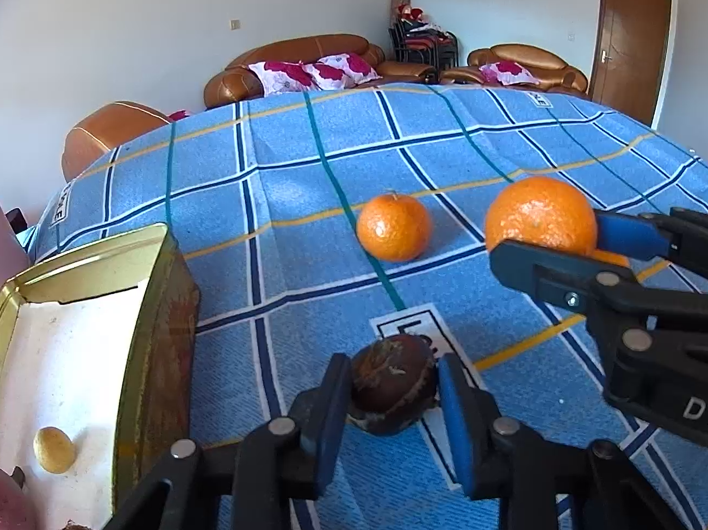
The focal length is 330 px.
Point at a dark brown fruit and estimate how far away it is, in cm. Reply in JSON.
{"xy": [392, 391], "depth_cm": 10.9}
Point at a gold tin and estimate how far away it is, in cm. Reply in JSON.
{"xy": [153, 288], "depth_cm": 12.6}
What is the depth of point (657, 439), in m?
0.113
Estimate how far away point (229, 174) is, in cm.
27.1
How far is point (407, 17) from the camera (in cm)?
299.0
